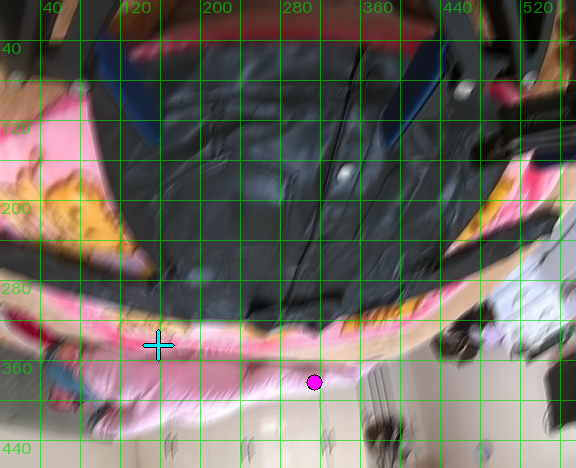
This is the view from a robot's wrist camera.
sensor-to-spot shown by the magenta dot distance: 1224 mm
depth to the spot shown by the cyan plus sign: 675 mm
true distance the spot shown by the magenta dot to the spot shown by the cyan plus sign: 873 mm
